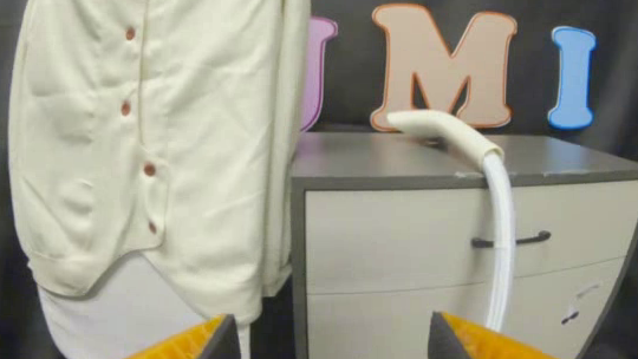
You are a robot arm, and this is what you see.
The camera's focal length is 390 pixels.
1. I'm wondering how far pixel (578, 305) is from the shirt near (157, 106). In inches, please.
Just about 27.7 inches.
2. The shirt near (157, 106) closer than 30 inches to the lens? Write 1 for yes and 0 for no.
1
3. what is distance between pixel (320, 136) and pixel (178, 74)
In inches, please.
Around 12.9 inches, point to point.
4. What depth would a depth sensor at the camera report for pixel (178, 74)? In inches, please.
Looks like 16.1 inches.
